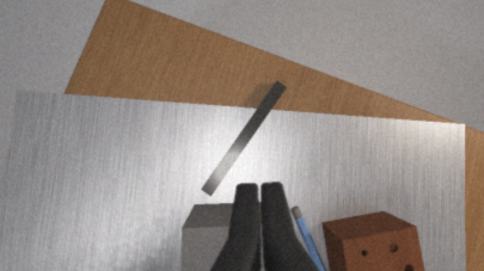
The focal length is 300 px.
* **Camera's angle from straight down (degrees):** 2 degrees
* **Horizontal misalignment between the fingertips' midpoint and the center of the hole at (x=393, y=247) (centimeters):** 13 cm
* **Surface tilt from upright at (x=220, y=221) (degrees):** 1 degree
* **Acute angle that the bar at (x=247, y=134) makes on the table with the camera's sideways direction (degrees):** 55 degrees
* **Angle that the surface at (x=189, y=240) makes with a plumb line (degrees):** 90 degrees
